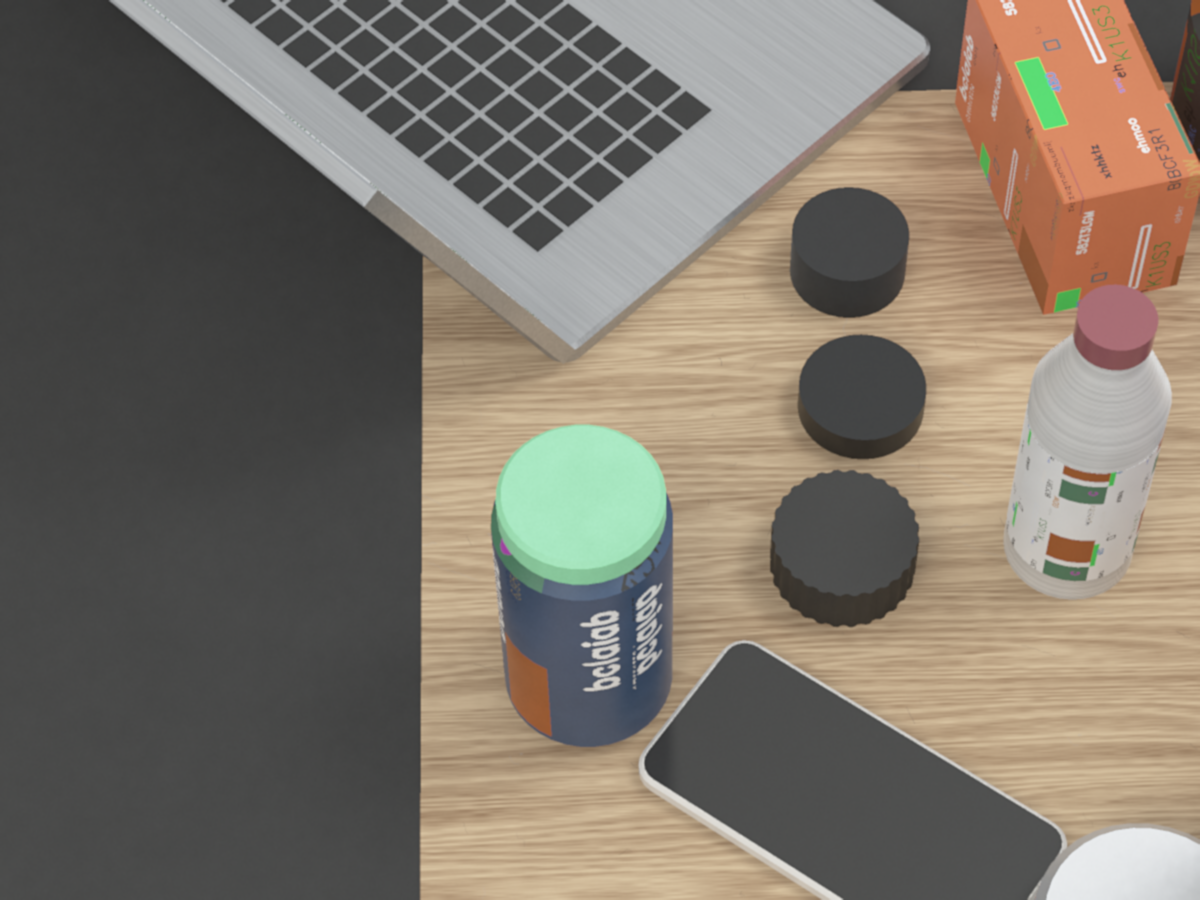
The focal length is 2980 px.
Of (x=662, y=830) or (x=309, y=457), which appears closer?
(x=662, y=830)

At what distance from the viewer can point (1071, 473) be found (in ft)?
3.775

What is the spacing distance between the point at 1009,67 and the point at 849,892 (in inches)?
14.43

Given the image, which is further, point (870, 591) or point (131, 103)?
point (131, 103)

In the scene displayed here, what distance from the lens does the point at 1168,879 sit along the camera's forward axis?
112.1cm

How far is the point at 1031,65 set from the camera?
4.191 ft

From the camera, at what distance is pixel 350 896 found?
1.161 m

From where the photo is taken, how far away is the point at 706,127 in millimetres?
1350

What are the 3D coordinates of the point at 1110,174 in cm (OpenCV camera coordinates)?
(21.3, -11.5, 124.5)

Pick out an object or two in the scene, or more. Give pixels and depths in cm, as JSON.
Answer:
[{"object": "cylinder", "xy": [849, 252], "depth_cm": 129.1}, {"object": "jar", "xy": [584, 584], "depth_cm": 108.9}]

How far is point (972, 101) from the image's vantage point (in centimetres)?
134.0

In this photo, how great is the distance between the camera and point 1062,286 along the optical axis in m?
1.289

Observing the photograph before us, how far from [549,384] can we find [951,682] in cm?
22.1

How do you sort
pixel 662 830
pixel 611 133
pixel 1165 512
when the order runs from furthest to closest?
pixel 611 133 → pixel 1165 512 → pixel 662 830

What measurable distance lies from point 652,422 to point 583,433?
0.575 feet

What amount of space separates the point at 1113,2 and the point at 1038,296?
0.431ft

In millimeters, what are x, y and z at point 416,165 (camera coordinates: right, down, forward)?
(-83, -128, 1342)

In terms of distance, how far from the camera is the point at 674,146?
1345 millimetres
